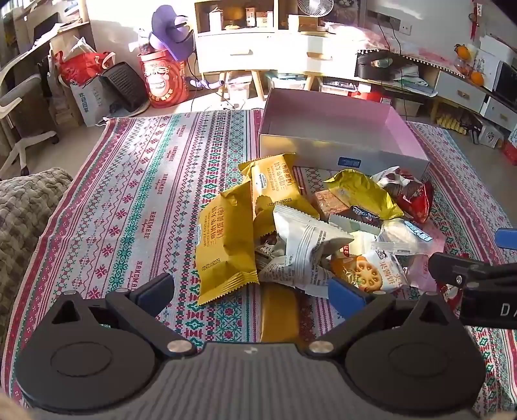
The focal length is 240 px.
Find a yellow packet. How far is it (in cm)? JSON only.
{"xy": [225, 247], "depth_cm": 18.9}
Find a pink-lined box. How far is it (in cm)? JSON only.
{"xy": [331, 131], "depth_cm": 38.7}
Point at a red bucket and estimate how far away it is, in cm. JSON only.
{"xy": [164, 73], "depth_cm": 105.2}
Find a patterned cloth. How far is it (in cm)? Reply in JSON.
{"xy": [122, 226], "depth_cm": 26.9}
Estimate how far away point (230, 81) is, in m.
1.11
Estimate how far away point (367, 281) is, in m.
0.18
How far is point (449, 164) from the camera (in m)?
0.34
